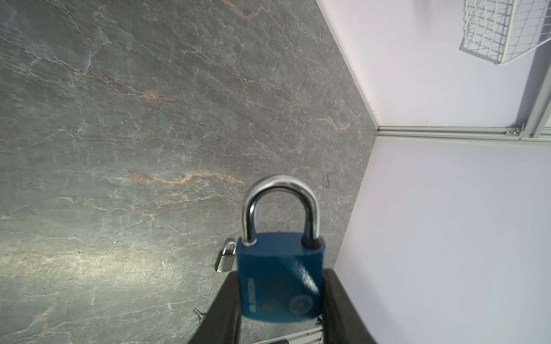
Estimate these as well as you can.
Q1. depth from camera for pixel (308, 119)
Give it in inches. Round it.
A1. 19 inches.

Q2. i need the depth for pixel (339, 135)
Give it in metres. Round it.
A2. 0.58 metres.

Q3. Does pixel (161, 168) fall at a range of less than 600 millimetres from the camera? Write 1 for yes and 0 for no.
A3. 1

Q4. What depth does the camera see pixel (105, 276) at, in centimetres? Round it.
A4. 25 centimetres.

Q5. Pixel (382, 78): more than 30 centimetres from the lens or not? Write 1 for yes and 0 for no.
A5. 1

